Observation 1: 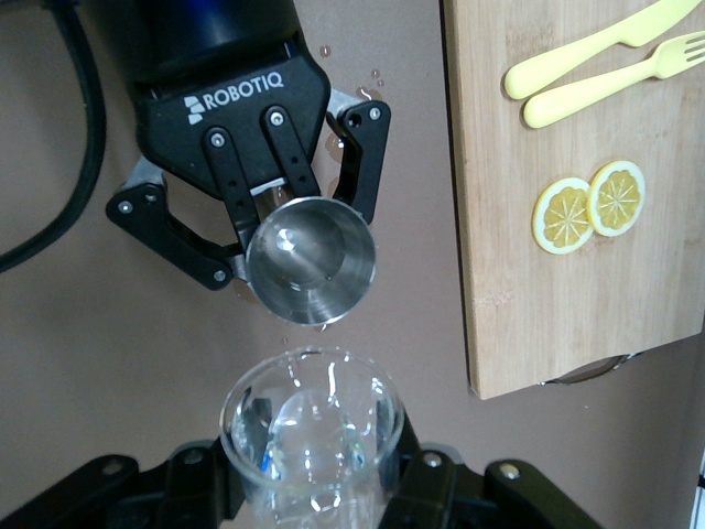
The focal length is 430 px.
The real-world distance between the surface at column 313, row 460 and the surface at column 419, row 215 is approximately 21 centimeters.
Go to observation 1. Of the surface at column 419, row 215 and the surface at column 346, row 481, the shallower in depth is the surface at column 346, row 481.
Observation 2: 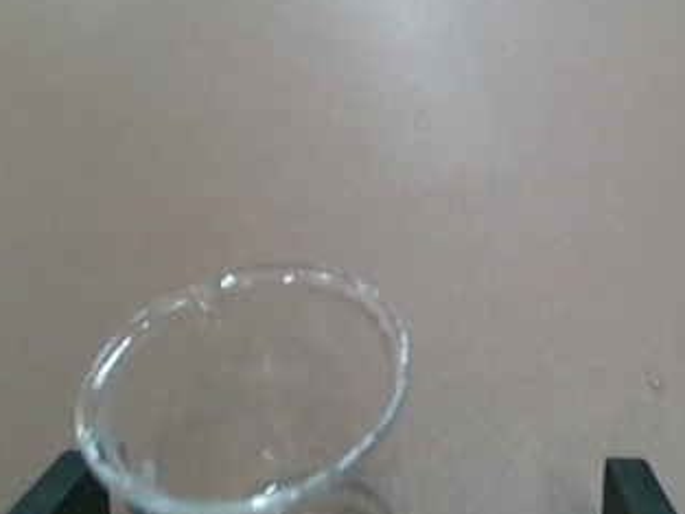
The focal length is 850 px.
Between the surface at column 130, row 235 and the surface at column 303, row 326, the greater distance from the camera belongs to the surface at column 130, row 235.
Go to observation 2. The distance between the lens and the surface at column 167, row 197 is 27 centimeters.
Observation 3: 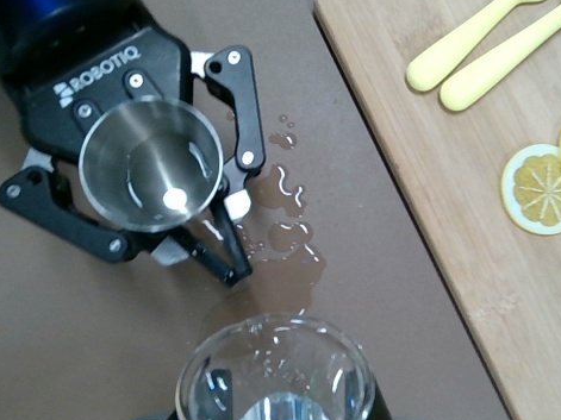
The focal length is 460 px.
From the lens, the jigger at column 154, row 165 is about 18 centimeters away.
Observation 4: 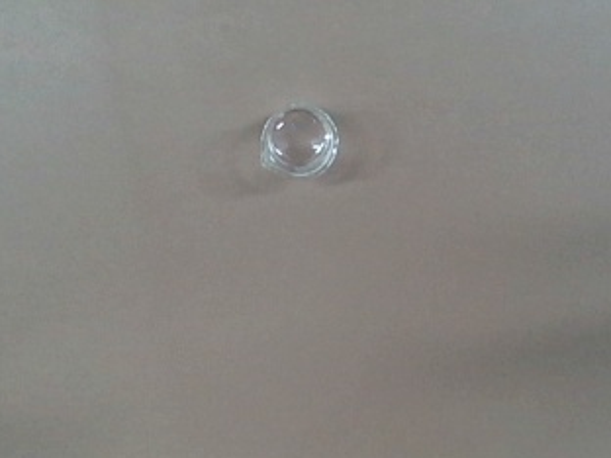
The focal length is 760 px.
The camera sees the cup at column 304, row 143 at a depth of 54 centimeters.
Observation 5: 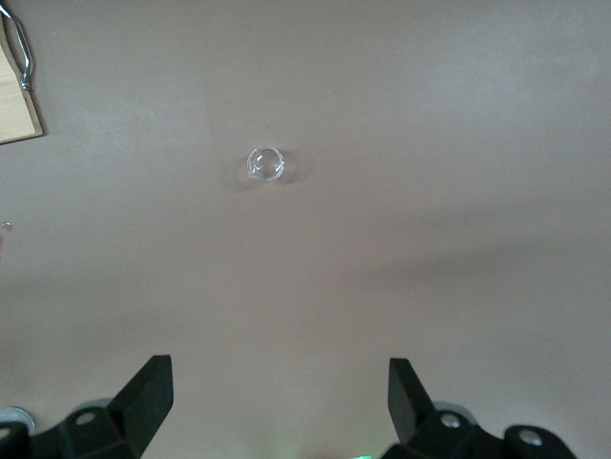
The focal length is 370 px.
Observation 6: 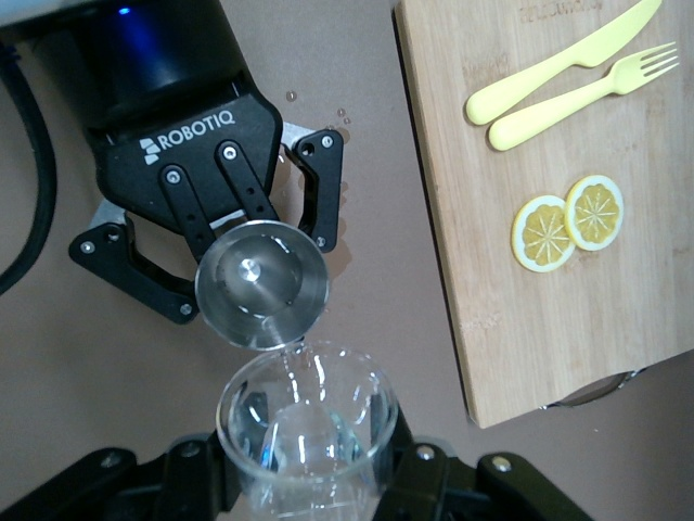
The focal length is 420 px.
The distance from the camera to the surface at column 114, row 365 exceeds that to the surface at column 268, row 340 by 14 centimeters.
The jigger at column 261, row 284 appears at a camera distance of 15 centimeters.
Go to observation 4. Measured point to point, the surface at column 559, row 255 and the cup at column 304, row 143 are 20 centimeters apart.
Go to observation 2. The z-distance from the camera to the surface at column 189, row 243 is 25 centimeters.
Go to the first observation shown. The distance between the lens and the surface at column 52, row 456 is 30 centimeters.
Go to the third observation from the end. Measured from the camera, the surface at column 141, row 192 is 55 centimeters away.
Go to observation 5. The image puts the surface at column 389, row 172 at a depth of 56 centimeters.
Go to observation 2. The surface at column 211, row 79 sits 33 centimeters from the camera.
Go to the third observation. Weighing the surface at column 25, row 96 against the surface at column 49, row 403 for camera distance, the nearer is the surface at column 25, row 96.
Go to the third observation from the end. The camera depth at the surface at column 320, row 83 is 53 centimeters.
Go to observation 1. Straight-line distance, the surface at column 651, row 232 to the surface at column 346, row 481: 36 centimeters.
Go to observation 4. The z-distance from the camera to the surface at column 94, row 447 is 58 centimeters.
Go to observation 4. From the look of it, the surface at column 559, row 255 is 56 centimeters from the camera.
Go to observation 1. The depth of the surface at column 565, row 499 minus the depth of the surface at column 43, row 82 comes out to -14 centimeters.
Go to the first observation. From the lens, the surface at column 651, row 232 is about 35 centimeters away.
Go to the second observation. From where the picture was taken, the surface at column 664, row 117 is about 28 centimeters away.
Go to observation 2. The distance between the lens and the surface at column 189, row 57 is 35 centimeters.
